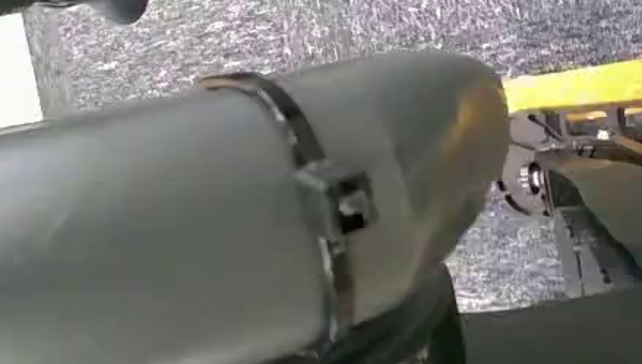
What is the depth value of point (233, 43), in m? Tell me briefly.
Around 0.749 meters.
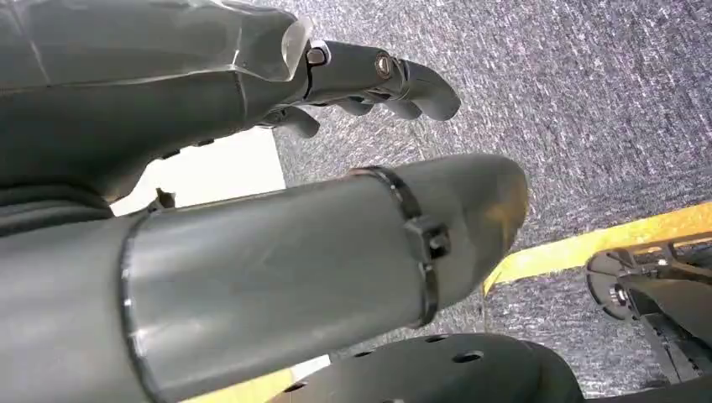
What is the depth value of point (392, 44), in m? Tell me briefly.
Around 0.743 meters.
